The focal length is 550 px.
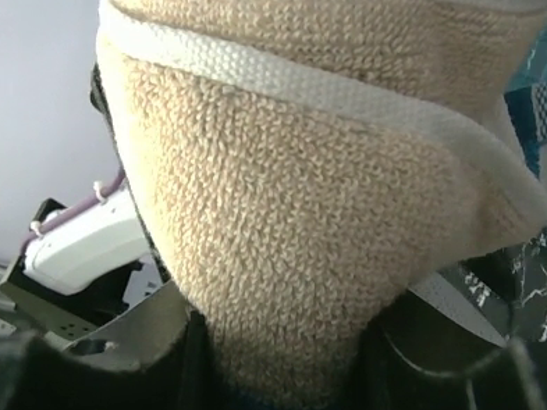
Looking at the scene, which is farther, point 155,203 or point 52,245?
point 52,245

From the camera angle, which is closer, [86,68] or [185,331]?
[185,331]

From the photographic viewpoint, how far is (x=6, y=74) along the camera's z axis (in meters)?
0.749

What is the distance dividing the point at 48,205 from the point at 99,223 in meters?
0.132

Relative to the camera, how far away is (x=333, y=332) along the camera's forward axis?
0.088m

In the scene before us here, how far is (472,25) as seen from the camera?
3.07 inches

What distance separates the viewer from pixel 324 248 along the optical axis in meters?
0.084

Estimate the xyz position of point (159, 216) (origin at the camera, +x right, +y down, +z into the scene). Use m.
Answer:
(-0.019, 0.002, 0.091)

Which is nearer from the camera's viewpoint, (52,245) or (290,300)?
(290,300)

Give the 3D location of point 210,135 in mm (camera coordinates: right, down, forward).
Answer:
(-9, -10, 81)

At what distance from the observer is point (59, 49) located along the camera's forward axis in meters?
0.733

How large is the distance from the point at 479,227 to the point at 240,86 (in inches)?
1.90

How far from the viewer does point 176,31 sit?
81 millimetres

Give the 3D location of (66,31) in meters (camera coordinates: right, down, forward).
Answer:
(-0.278, -0.234, 0.723)

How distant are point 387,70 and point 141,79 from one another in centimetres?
3.8

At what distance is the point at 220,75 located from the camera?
0.078m

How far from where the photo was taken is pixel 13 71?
0.748 metres

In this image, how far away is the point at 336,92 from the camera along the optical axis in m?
0.076

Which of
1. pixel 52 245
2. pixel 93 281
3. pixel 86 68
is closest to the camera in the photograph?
pixel 52 245

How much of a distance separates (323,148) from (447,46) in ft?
0.079

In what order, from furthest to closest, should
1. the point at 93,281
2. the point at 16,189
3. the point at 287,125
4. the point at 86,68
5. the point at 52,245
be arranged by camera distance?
1. the point at 16,189
2. the point at 86,68
3. the point at 93,281
4. the point at 52,245
5. the point at 287,125

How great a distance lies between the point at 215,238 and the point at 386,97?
0.111 feet

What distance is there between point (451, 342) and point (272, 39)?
0.049 metres
